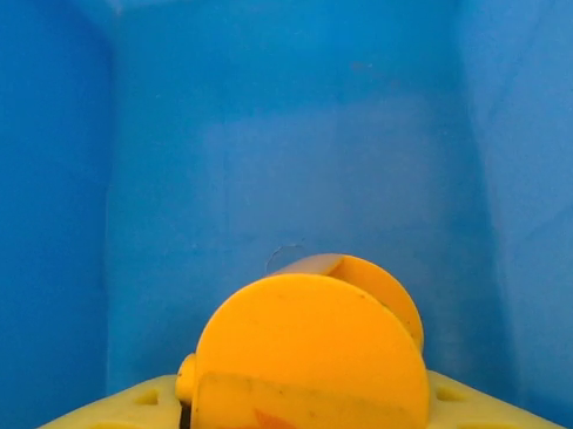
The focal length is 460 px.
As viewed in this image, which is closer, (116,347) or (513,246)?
(513,246)

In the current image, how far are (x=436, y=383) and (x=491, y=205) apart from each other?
7.1 centimetres

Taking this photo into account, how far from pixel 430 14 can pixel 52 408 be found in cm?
17.1

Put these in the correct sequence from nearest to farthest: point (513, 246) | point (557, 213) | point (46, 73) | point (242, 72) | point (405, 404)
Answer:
point (405, 404)
point (557, 213)
point (513, 246)
point (46, 73)
point (242, 72)

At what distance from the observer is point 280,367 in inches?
2.65

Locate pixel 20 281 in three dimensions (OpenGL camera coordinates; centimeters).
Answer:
(-7.0, -1.8, -12.2)

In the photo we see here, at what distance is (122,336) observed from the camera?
0.496 ft

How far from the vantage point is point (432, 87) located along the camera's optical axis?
0.496 feet

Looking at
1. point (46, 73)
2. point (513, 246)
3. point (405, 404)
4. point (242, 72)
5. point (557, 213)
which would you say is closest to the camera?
point (405, 404)

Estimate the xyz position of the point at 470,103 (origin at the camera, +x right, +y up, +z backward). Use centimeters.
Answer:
(5.8, 3.5, -14.4)

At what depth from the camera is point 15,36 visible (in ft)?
0.432

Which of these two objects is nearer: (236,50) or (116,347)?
(116,347)

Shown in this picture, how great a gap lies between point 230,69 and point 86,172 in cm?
6.2

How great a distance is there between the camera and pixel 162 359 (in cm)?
14.6

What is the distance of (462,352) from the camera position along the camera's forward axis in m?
0.129

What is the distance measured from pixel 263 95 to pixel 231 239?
0.053m

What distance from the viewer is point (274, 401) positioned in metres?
0.067

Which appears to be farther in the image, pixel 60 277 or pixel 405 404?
pixel 60 277

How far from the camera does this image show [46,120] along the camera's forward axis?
13.9 centimetres

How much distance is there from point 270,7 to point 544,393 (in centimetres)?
15.3

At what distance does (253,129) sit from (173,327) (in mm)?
72

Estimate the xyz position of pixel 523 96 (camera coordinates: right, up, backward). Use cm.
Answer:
(5.7, 2.8, -10.8)

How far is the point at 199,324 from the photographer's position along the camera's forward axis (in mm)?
147
